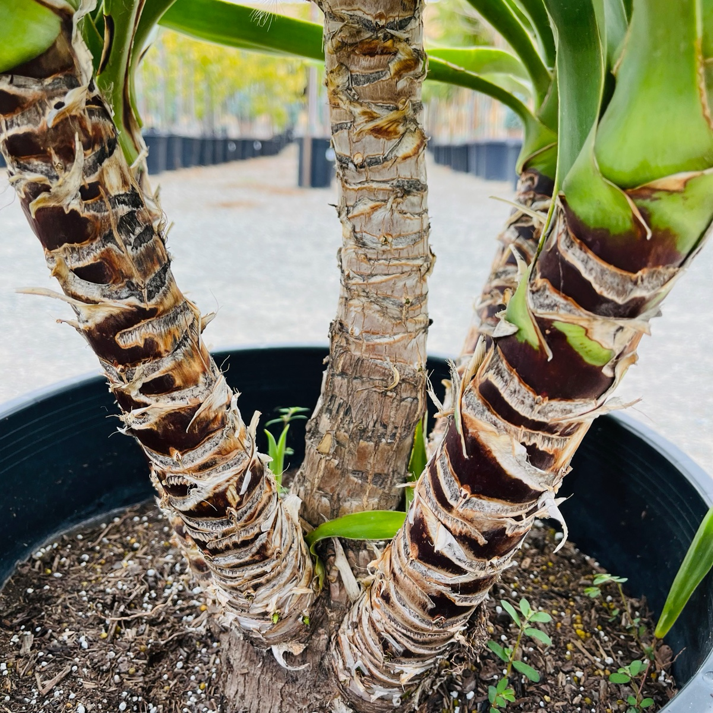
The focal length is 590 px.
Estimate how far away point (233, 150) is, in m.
9.922
